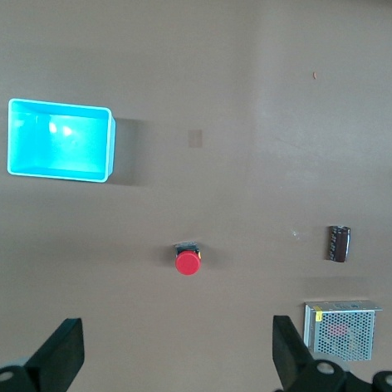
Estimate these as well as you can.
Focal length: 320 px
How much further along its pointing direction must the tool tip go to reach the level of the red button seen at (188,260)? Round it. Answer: I'd say 33 cm.
